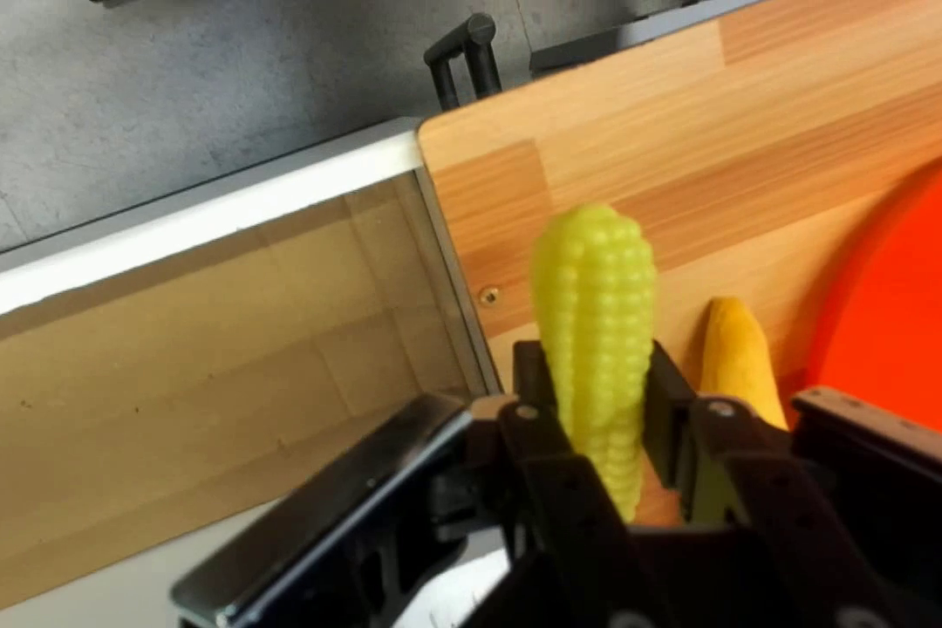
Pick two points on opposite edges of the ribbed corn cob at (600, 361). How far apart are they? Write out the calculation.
Real span: about 2.3 cm
Edges: (547, 359), (648, 364)
Span in the image = sqrt((648 - 547)^2 + (364 - 359)^2) = 101 px
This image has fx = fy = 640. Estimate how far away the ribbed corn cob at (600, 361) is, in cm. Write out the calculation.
Distance from the camera = focal length * real span / span in the image = 640 * 2.3 / 101 = 14.6 cm
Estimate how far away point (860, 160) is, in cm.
25.3
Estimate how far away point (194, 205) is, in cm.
23.7
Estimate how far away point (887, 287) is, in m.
0.275
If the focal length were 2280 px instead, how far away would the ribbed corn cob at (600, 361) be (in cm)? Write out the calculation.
Distance from the camera = focal length * real span / span in the image = 2280 * 2.3 / 101 = 51.9 cm
